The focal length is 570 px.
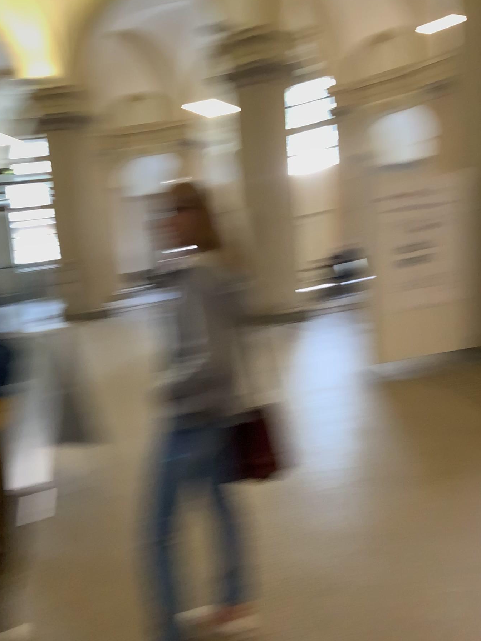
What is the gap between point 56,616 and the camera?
2.33m

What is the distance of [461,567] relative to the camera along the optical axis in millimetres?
2431

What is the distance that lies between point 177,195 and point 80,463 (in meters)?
2.68

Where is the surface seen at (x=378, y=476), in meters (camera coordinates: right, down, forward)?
(0.81, 0.92, 3.39)

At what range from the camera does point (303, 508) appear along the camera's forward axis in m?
3.08

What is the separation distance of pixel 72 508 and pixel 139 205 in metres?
2.08

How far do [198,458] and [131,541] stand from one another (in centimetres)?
35

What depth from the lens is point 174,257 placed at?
1804 mm

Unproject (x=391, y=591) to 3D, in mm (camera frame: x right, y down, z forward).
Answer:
(607, 1090, 2314)

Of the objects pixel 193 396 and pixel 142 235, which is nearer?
pixel 193 396

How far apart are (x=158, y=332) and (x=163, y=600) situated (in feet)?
2.90

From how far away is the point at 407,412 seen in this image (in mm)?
4488

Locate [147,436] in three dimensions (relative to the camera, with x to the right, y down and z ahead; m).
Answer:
(-0.30, 0.37, 1.84)

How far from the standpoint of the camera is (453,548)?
2.58 metres

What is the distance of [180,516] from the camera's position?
3040 mm

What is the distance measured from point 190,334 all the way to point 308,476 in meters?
2.08

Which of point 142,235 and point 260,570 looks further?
point 260,570

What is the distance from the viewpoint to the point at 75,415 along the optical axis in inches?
166

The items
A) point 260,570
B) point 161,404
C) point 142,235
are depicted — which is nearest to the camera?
point 161,404

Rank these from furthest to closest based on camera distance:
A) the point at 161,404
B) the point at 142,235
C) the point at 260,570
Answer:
the point at 260,570 → the point at 142,235 → the point at 161,404

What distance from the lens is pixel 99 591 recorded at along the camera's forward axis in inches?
96.7

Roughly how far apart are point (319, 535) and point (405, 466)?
0.96 metres
